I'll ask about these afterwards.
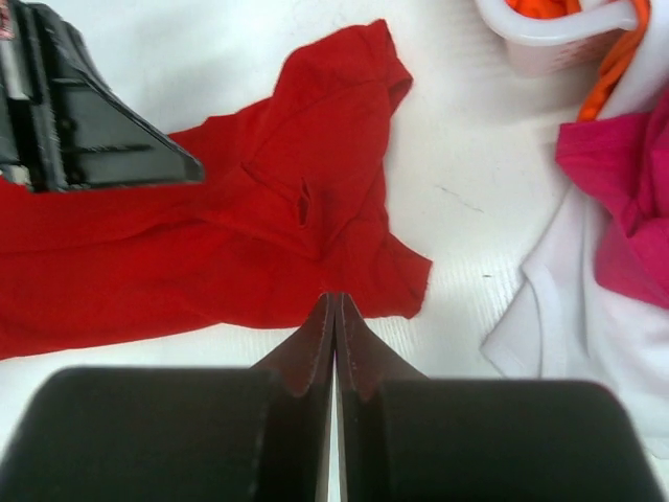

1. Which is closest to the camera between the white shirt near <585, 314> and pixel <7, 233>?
white shirt near <585, 314>
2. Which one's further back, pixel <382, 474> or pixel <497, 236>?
pixel <497, 236>
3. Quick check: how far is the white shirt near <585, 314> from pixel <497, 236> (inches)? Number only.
3.1
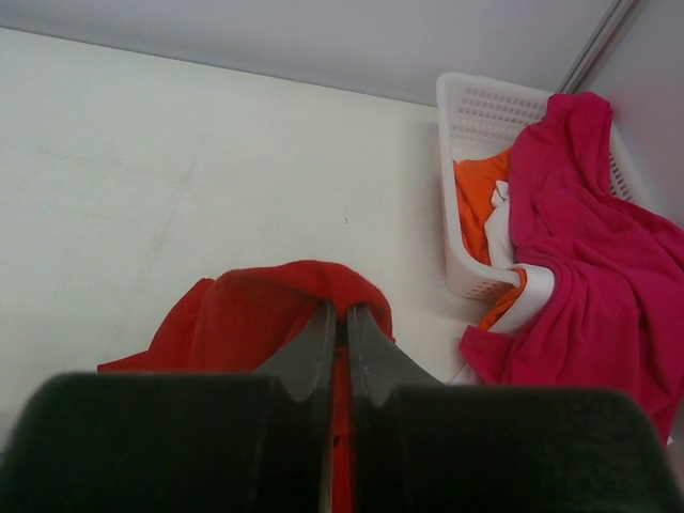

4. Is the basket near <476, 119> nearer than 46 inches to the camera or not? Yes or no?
Yes.
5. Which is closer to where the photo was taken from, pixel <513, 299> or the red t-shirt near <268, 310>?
red t-shirt near <268, 310>
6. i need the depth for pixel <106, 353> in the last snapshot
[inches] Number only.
15.7
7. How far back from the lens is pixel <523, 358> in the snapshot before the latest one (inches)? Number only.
11.0
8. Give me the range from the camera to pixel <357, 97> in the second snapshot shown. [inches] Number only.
27.5
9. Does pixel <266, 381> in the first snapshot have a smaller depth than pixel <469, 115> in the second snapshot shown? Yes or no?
Yes.
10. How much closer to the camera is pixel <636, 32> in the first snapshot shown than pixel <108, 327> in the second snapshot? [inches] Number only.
8.2
